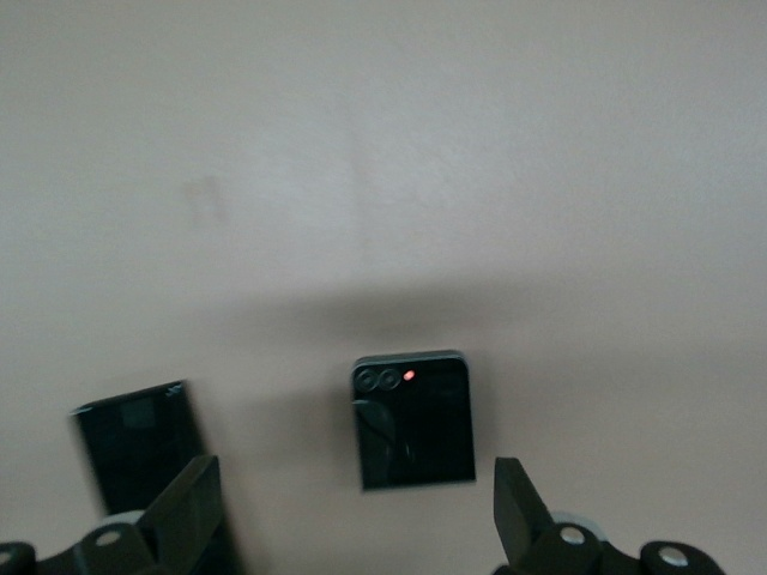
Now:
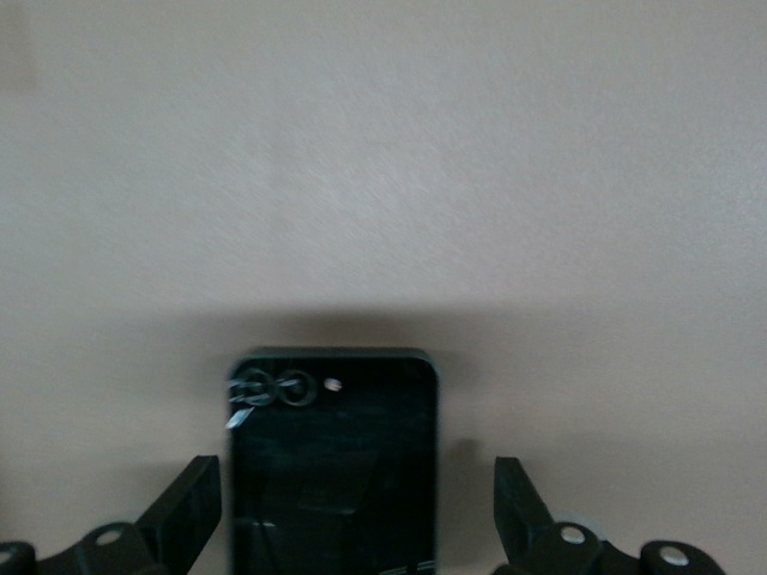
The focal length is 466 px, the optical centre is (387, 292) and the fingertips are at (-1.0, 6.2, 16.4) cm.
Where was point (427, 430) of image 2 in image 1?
[464, 398]
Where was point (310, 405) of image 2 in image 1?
[397, 387]
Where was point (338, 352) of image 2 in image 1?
[412, 357]
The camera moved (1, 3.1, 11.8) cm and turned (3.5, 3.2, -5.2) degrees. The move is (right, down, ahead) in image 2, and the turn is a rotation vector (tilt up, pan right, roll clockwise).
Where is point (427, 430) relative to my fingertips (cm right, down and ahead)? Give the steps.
Match in image 1: (464, 398)
Lens distortion: small
With the camera's turn undone = (464, 398) rotated by (-3.5, -3.2, 5.2) degrees = (427, 433)
Parallax in y = 433 - 430 = 3 px, too small to triangulate
Depth ≈ 14.9 cm
Right of the camera = (x - centre x) * depth / focal length = (427 - 387) * 14.9 / 466 = 1.3 cm
Down from the camera = (y - centre y) * depth / focal length = (430 - 292) * 14.9 / 466 = 4.4 cm
From the fingertips = (right, down, depth) - fingertips = (1.3, 4.4, 14.9) - (-1.0, 6.2, 16.4) = (2.3, -1.8, -1.5) cm
Between the fingers? no
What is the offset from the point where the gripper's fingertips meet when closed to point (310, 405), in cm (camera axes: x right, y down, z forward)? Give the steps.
Match in image 1: (397, 387)
Lens distortion: small
With the camera's turn undone = (397, 387) rotated by (-3.5, -3.2, 5.2) degrees = (361, 416)
Parallax in x = 361 - 310 = 51 px
Pixels from centre = 361 - 387 = -26 px
Depth = (focal length * move right - pixels from centre * move ahead) / parallax = (466 * 1 - (-26) * 11.8) / 51 = (466 - (-306.8)) / 51 = 772.8 / 51 = 15.2 cm
Right of the camera = (x - centre x) * depth / focal length = (310 - 387) * 15.2 / 466 = -2.5 cm
Down from the camera = (y - centre y) * depth / focal length = (405 - 292) * 15.2 / 466 = 3.7 cm
From the fingertips = (right, down, depth) - fingertips = (-2.5, 3.7, 15.2) - (-1.0, 6.2, 16.4) = (-1.5, -2.5, -1.2) cm
Between the fingers? no
